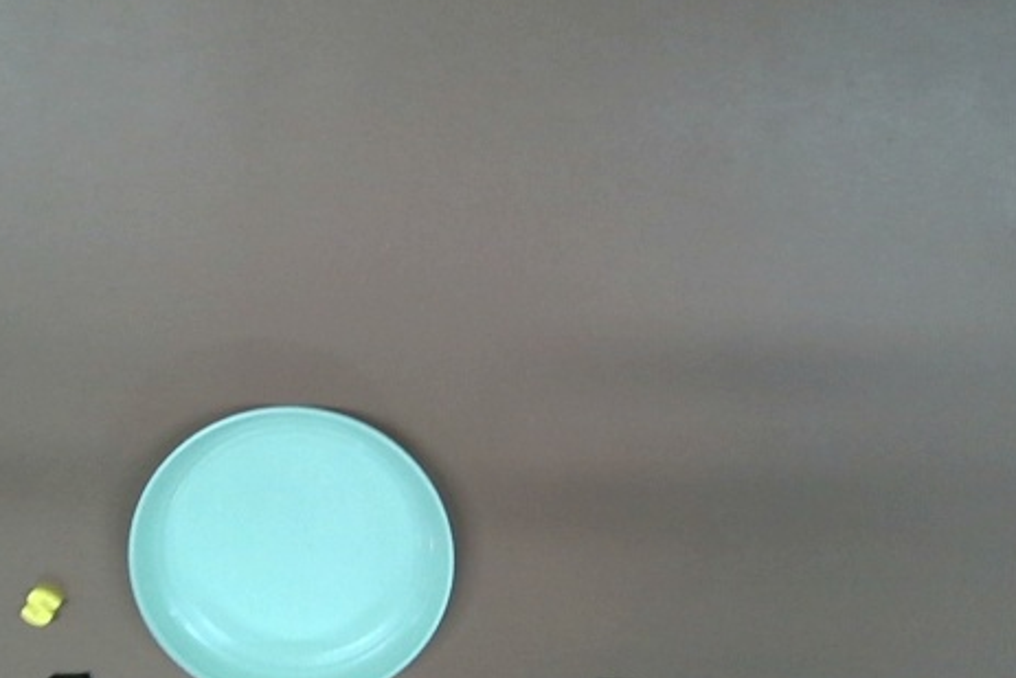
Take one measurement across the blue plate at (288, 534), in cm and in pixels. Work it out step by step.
Physical size ≈ 19.6 cm
Edge pixels: (130, 556), (453, 556)
Size in pixels = 453 − 130 = 323 px
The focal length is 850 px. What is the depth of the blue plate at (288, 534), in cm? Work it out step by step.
Depth = focal length × physical size / size in pixels = 850 × 19.6 / 323 = 51.6 cm
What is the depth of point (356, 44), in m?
0.468
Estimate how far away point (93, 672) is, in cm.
56.2
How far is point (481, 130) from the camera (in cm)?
48.0
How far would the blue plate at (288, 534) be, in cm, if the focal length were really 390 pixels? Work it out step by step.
Depth = focal length × physical size / size in pixels = 390 × 19.6 / 323 = 23.7 cm
